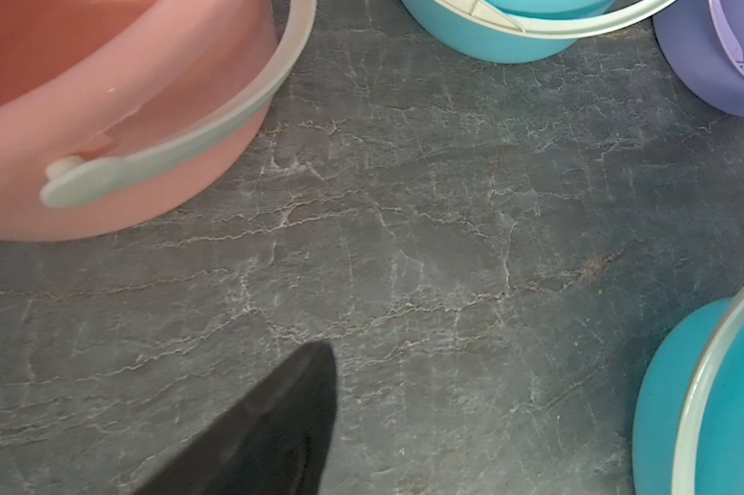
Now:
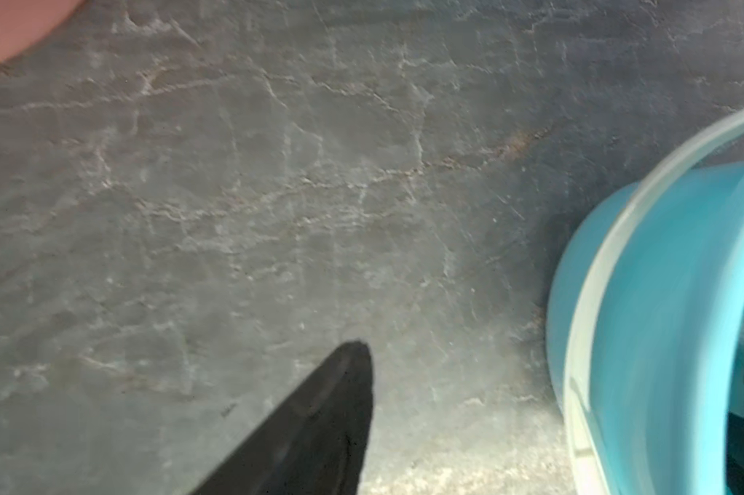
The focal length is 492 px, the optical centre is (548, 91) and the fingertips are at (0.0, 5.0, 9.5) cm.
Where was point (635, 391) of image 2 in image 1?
out of view
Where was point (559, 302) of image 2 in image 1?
[645, 430]
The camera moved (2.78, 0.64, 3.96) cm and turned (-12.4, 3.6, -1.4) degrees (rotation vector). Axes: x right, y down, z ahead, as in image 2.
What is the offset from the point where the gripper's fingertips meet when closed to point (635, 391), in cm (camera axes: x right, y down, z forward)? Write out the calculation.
In image 1: out of view, so can't triangulate
Depth ≈ 18.2 cm
Right of the camera ≈ 3.2 cm
Down from the camera ≈ 10.4 cm
Offset = (right, down, depth) - fingertips = (3.2, 10.4, 18.2) - (0.0, 5.0, 9.5) = (3.2, 5.4, 8.7) cm
Between the fingers? no
